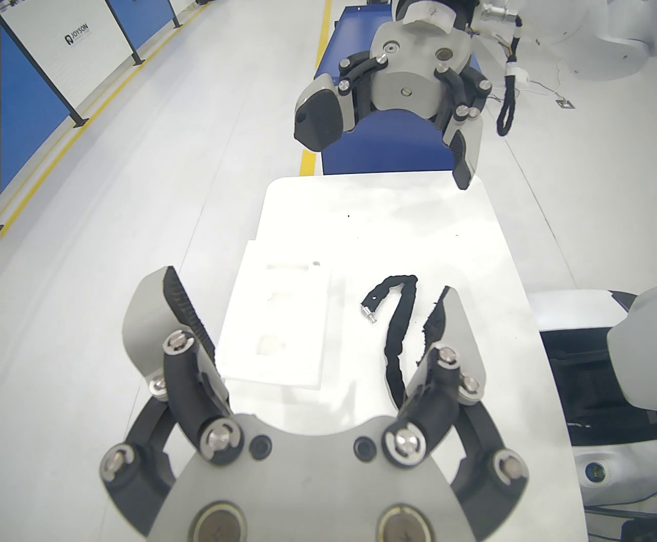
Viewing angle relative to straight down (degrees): 31 deg
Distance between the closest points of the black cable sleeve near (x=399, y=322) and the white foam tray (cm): 7cm
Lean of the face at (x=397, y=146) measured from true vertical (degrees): 3 deg
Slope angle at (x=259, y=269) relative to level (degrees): 8 deg
